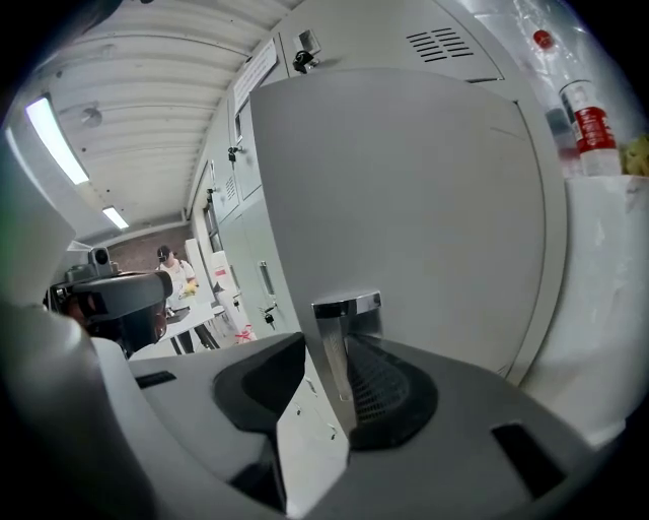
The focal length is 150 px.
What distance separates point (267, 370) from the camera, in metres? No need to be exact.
0.06
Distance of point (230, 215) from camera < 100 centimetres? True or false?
True
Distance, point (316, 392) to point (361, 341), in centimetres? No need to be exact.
62
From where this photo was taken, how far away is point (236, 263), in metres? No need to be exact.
0.54
